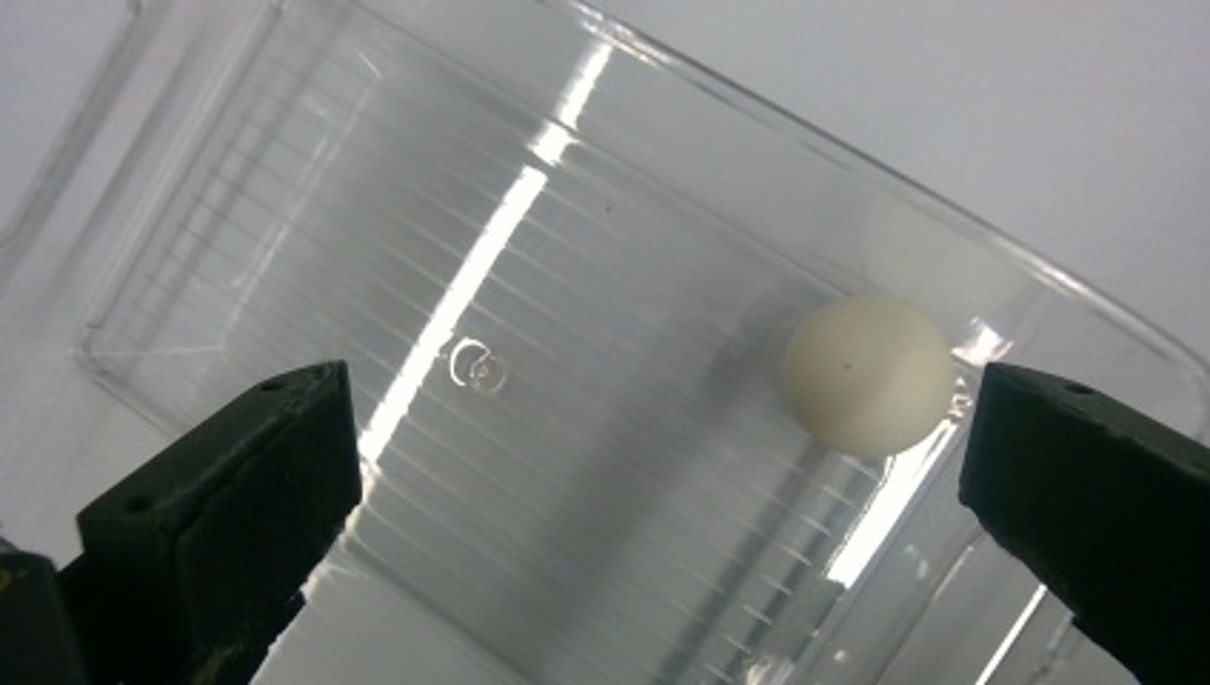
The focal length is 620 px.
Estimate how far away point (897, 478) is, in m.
0.178
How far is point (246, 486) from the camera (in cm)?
6.3
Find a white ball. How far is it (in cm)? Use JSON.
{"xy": [868, 366], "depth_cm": 14.0}
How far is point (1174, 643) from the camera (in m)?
0.063
